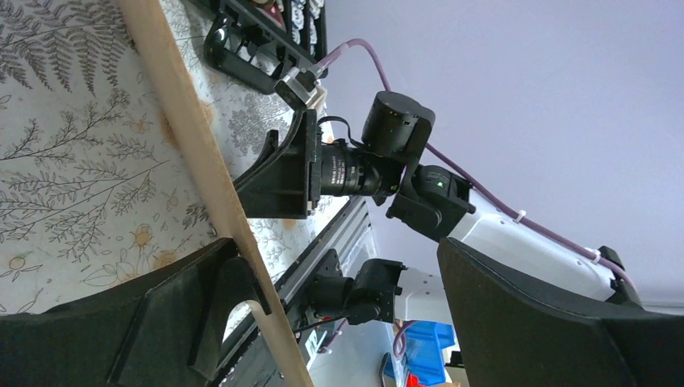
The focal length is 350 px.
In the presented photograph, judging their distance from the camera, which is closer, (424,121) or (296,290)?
(424,121)

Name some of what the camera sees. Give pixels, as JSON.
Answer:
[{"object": "board", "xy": [202, 161]}]

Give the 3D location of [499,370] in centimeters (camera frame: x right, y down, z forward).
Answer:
(4.1, 4.6, 9.1)

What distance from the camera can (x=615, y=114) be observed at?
57.4cm

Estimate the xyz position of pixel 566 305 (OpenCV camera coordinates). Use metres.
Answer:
(0.048, 0.023, 0.073)

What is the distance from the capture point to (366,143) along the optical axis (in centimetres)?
38.1

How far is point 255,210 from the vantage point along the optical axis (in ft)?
1.028

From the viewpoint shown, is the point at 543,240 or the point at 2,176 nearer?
the point at 2,176

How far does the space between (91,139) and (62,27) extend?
3.43 inches

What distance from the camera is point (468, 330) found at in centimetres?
11.3

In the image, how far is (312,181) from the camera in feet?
1.082

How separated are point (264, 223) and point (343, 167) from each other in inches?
6.45

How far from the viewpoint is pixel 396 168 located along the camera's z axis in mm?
391

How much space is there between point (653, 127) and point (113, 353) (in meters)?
0.754

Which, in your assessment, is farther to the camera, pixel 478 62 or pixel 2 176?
pixel 478 62

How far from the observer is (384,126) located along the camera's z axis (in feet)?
1.177

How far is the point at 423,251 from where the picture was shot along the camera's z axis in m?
0.834

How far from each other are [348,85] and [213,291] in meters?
0.650
